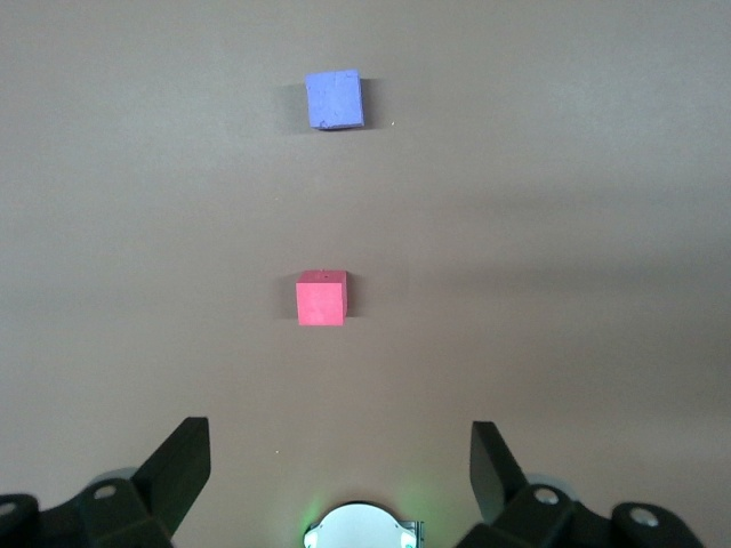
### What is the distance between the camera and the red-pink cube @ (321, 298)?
About 57.9 cm.

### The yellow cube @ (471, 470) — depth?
Can't see any yellow cube.

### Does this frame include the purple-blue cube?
Yep.

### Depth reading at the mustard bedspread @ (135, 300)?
Mustard bedspread not visible.

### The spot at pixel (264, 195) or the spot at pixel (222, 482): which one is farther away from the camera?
The spot at pixel (222, 482).

